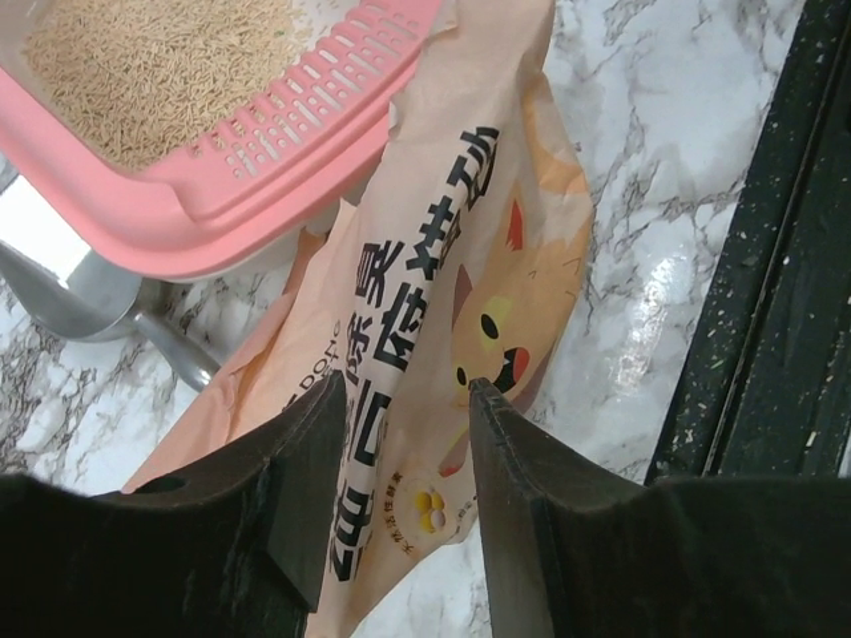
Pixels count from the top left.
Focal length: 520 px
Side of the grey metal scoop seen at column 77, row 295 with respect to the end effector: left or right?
Left for the grey metal scoop seen at column 77, row 295.

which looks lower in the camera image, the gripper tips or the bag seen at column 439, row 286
The gripper tips are lower in the camera image.

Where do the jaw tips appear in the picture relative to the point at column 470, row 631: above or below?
The jaw tips appear above the point at column 470, row 631 in the picture.

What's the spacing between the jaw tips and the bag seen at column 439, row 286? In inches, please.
Around 1.8in, I'd say.

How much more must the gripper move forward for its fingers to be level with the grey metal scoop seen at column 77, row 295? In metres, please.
Around 0.162m to go.

